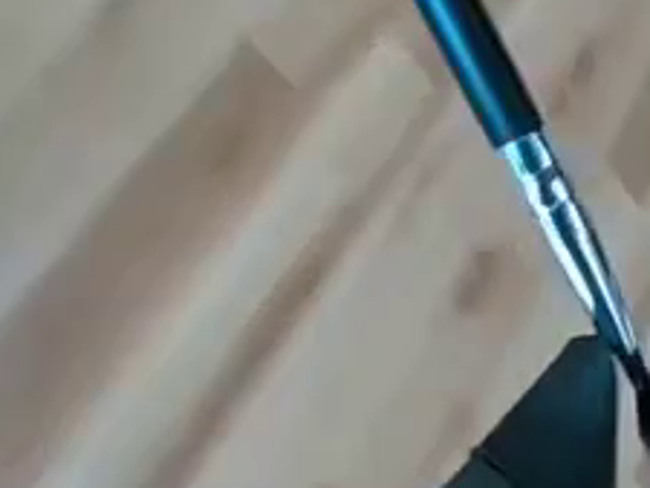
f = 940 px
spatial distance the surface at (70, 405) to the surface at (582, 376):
11.2 inches
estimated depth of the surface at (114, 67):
14.0 inches
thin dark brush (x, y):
(492, 88)
